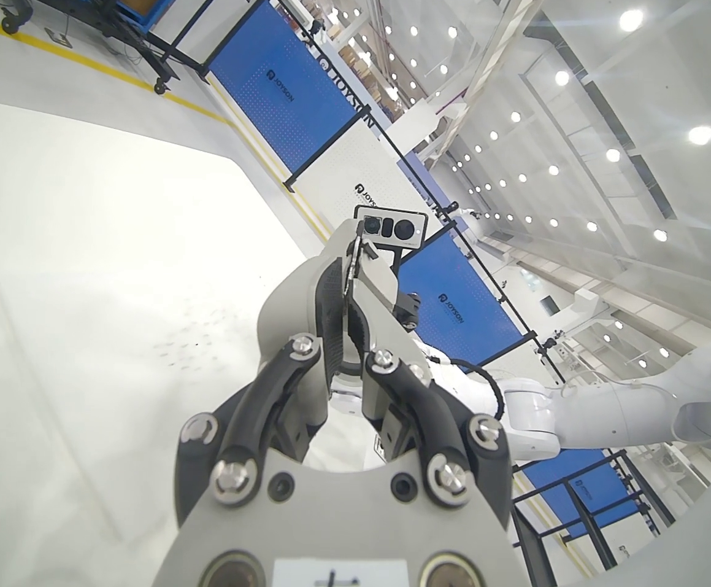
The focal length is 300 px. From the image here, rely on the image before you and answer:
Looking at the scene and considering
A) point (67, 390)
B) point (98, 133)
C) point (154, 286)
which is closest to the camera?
point (67, 390)

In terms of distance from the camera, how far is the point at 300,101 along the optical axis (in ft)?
9.408

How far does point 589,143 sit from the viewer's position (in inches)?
194.77

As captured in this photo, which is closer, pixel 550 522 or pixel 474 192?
pixel 550 522

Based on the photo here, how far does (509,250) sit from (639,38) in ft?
13.573

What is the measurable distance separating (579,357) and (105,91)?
7836 millimetres

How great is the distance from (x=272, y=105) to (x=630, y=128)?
516.1 cm

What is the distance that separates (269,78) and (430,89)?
5.021m

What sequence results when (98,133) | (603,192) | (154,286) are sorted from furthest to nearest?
(603,192) → (98,133) → (154,286)

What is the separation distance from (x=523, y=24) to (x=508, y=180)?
3.041m

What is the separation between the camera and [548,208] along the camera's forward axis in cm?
623.1

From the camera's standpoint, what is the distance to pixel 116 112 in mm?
1462

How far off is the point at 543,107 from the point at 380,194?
4457 mm

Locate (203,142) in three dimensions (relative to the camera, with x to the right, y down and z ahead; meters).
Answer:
(-1.157, -1.144, 2.124)

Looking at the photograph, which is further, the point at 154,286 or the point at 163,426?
the point at 154,286

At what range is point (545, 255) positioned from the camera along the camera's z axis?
6.614 m

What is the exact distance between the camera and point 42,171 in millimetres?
248

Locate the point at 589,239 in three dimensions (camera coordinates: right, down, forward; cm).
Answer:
(488.8, -111.3, 599.3)

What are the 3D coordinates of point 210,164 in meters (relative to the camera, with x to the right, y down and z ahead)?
(-0.276, -0.246, 0.536)

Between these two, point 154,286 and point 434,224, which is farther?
point 434,224

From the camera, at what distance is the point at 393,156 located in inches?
114.53

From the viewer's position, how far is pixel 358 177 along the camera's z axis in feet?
9.922

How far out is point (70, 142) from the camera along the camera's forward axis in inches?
11.52
